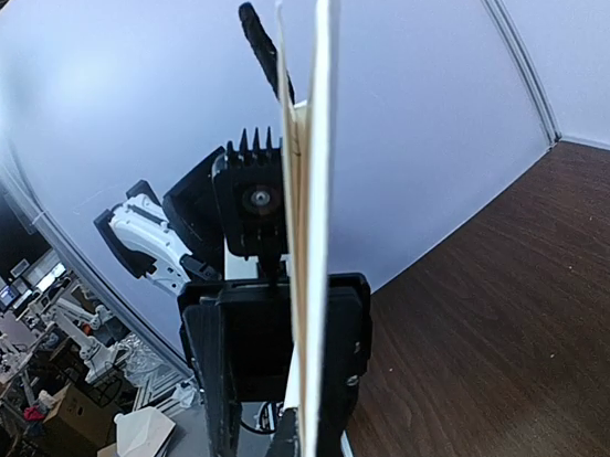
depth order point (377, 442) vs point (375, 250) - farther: point (375, 250)
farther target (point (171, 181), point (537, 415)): point (171, 181)
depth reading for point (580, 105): 24.0 inches
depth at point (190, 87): 23.9 inches
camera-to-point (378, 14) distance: 24.4 inches
